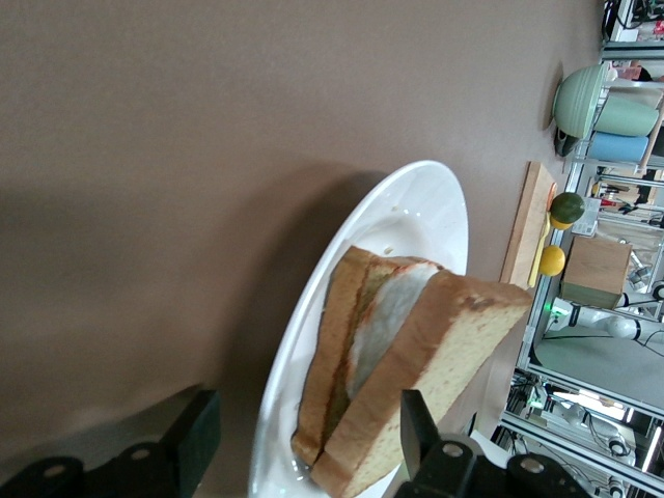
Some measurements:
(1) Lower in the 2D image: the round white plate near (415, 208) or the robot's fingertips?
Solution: The robot's fingertips are lower in the 2D image.
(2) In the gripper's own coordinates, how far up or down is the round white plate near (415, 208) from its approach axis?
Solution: 82 millimeters up relative to the gripper axis.
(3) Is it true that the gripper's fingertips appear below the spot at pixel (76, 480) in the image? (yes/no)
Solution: No.
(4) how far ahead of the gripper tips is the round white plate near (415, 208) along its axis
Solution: Estimated 67 millimeters.
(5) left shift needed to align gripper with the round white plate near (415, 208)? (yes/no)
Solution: no
